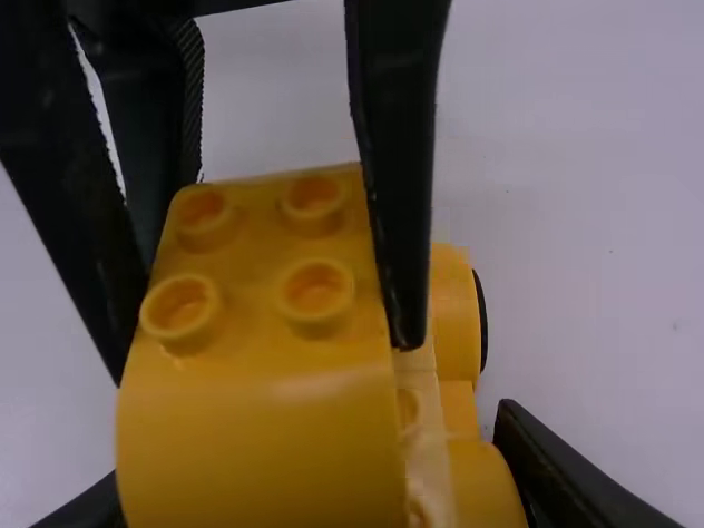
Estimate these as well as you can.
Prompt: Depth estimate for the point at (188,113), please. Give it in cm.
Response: ~8.5 cm.

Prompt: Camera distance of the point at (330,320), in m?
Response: ~0.053 m.

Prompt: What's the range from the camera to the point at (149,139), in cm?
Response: ~7.9 cm.

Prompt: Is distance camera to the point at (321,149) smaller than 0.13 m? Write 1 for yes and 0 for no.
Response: 0

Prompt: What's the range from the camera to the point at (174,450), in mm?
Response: ~48 mm.

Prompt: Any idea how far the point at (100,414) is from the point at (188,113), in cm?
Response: ~8.2 cm.

